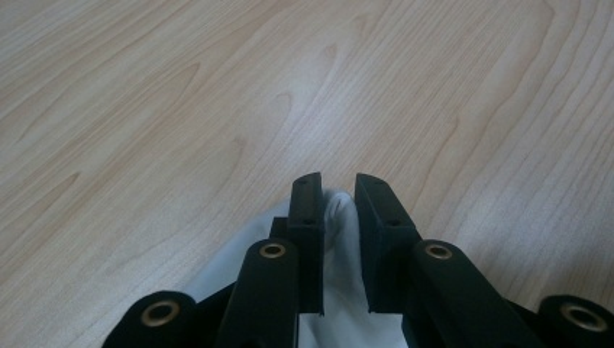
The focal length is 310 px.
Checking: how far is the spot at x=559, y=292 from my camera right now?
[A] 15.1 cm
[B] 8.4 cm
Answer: [A]
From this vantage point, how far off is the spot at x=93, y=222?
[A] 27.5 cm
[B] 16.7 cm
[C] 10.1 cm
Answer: [B]
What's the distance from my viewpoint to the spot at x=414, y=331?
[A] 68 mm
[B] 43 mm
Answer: [A]
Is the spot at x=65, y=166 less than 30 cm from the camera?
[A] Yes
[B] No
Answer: [A]
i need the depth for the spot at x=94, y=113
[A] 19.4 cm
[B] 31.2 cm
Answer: [A]
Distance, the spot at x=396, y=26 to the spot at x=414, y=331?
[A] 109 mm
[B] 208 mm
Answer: [B]
